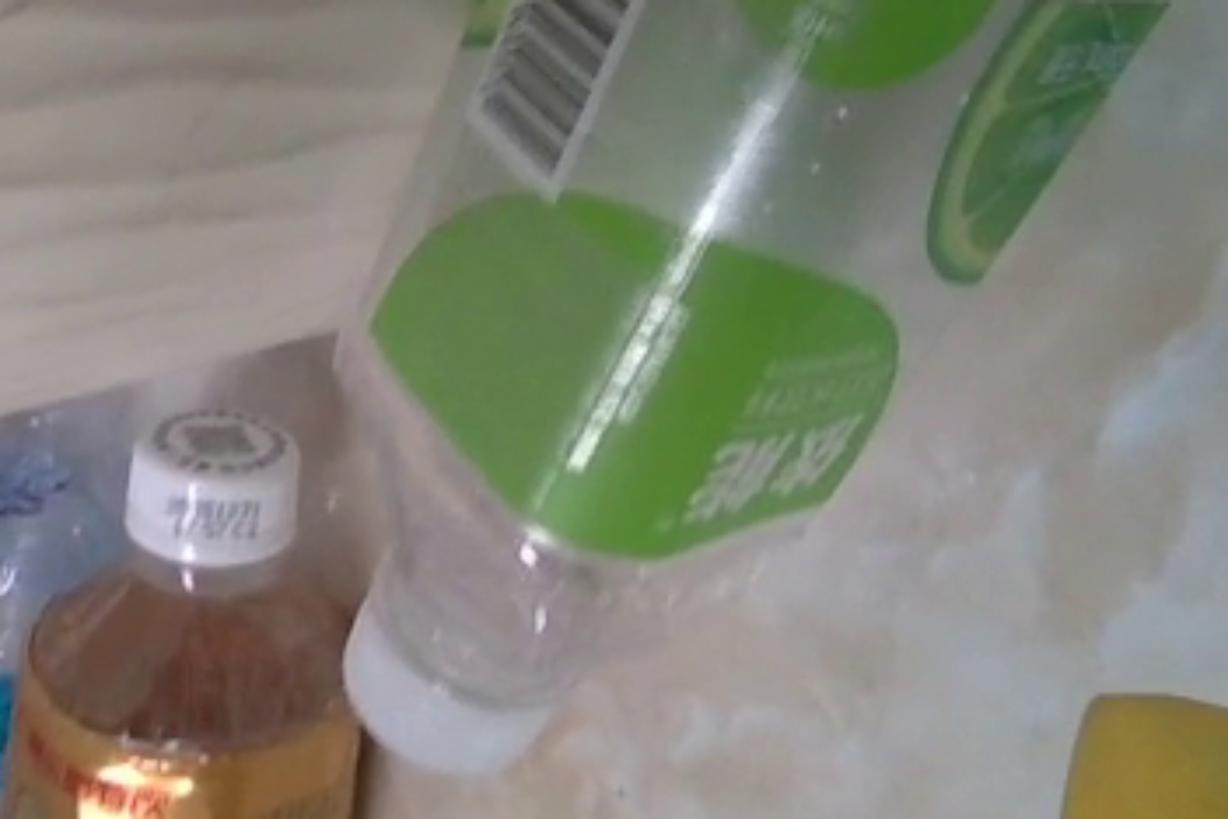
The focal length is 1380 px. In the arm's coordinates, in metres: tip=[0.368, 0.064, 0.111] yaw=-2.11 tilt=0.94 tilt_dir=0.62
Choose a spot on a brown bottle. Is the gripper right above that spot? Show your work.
Brown bottle: at (183, 764)
Going straight down, the gripper lands at: (1141, 490)
Offset right in the image ≈ -0.130 m
Offset up in the image ≈ -0.067 m
Image right, in the arm's axes = (cos(yaw), sin(yaw)) = (cos(-2.11), sin(-2.11)) = (-0.513, -0.858)
Image up, in the arm's axes = (-sin(yaw), cos(yaw)) = (0.858, -0.513)
Move = offset right × image right + offset up × image up = -0.130 × (-0.513, -0.858) + (-0.067) × (0.858, -0.513) = (0.009, 0.146) m
New position = tip + move = (0.368, 0.064) + (0.009, 0.146) = (0.377, 0.210) m
Length of the move = √(0.009² + 0.146²) = 0.146 m
Lined up (within 0.02 m)? 0.146 ≥ 0.02, so no
